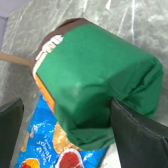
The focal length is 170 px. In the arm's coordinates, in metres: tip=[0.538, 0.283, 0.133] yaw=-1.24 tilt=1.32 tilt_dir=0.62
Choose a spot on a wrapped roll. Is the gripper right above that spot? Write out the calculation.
Wrapped roll: pixel (97, 95)
Going straight down, the gripper lands at: (65, 102)
Error right in the image ≈ 0.024 m
Error up in the image ≈ 0.003 m
Image right, in the arm's axes = (cos(yaw), sin(yaw)) = (cos(-1.24), sin(-1.24)) = (0.325, -0.946)
Image up, in the arm's axes = (-sin(yaw), cos(yaw)) = (0.946, 0.325)
Move = error right · image right + error up · image up = 0.024 · (0.325, -0.946) + 0.003 · (0.946, 0.325) = (0.011, -0.022) m
New position = tip + move = (0.538, 0.283) + (0.011, -0.022) = (0.549, 0.261) m
Distance to move = √(0.011² + (-0.022)²) = 0.025 m
Lined up (within 0.02 m)? 0.025 ≥ 0.02, so no
